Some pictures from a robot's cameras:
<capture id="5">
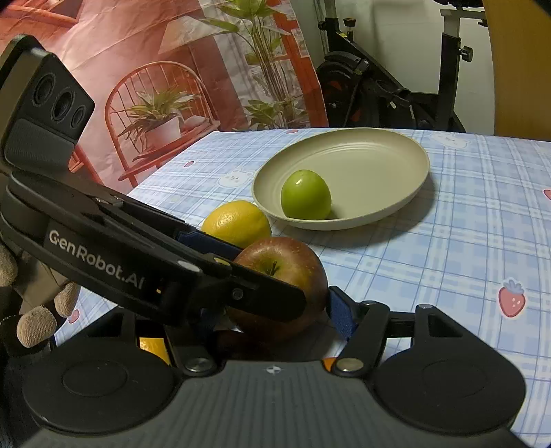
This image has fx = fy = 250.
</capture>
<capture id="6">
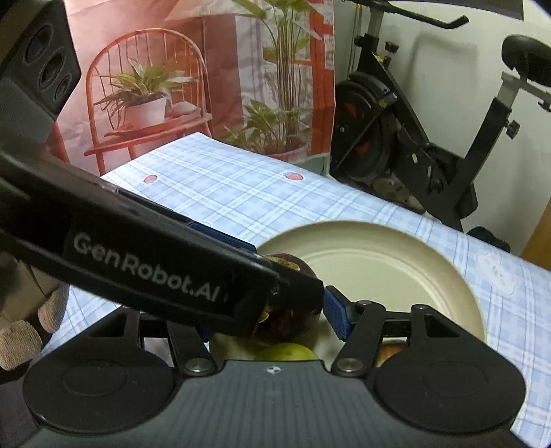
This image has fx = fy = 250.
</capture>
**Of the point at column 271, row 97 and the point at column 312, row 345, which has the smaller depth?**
The point at column 312, row 345

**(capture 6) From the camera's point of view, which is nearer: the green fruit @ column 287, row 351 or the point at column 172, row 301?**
The point at column 172, row 301

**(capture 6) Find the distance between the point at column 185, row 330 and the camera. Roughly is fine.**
7 centimeters

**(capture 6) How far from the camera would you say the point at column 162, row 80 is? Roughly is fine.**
65 centimeters

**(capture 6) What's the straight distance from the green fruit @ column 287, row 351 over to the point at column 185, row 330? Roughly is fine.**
5 centimeters

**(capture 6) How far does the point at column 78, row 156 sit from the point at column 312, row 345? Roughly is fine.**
89 centimeters

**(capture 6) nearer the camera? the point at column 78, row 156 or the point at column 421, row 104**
The point at column 78, row 156

